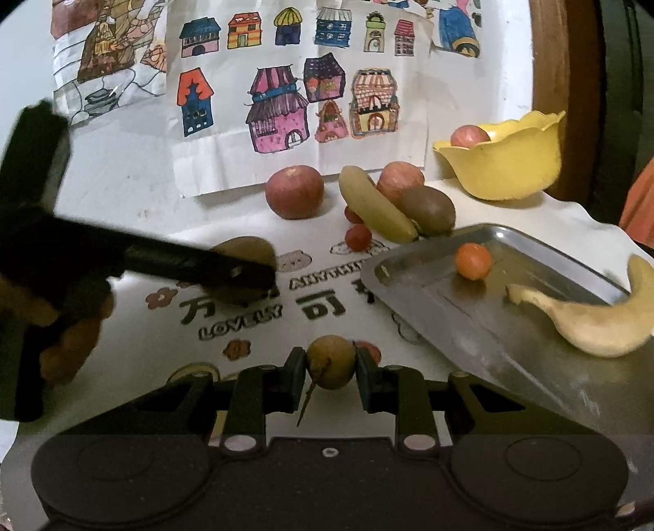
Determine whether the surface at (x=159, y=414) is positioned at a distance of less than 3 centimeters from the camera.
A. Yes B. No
B
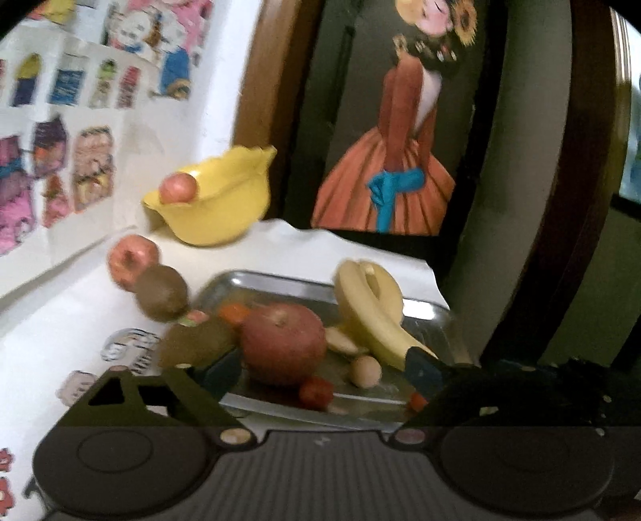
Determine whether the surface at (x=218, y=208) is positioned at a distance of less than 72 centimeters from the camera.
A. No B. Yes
B
